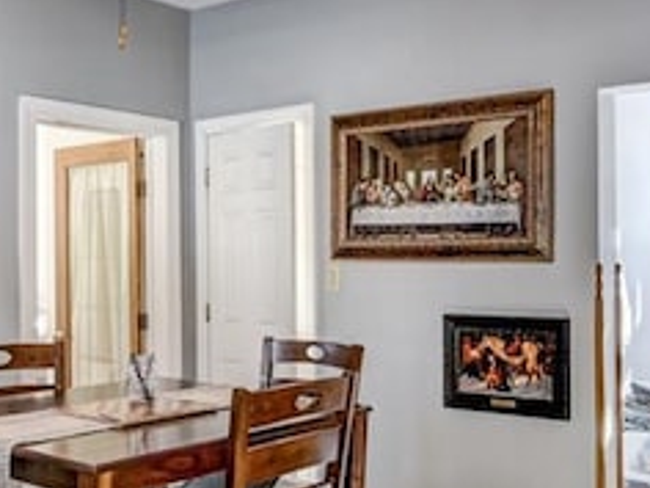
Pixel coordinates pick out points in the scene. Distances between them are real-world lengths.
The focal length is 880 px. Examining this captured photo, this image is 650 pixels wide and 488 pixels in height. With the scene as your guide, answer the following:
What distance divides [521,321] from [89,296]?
3.13 metres

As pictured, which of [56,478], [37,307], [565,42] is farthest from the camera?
[37,307]

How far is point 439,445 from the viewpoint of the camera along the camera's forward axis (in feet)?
13.4

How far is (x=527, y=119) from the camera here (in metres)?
3.79

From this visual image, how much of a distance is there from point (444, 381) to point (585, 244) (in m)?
0.94

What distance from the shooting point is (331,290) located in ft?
14.8

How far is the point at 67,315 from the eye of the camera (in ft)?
19.8

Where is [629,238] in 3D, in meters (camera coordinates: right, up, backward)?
(1.61, 0.03, -4.55)

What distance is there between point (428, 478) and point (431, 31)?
2103 millimetres

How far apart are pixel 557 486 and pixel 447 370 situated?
2.36 ft

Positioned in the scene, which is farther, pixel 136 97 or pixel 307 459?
pixel 136 97

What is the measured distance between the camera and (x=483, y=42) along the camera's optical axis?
13.0 ft

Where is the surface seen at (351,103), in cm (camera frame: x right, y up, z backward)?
(14, 70, -445)

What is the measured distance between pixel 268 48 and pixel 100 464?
3.32 meters

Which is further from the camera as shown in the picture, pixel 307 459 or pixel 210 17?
pixel 210 17

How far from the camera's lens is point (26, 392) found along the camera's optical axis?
10.2ft

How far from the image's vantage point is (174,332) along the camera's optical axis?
16.8 ft

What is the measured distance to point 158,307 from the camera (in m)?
5.12

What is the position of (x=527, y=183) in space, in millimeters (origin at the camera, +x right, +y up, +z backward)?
(888, 262, -3794)

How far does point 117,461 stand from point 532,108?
253 cm

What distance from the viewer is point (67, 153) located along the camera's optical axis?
233 inches

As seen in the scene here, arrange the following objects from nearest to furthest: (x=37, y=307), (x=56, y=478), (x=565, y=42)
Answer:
(x=56, y=478), (x=565, y=42), (x=37, y=307)

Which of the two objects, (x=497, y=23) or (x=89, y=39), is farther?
(x=89, y=39)
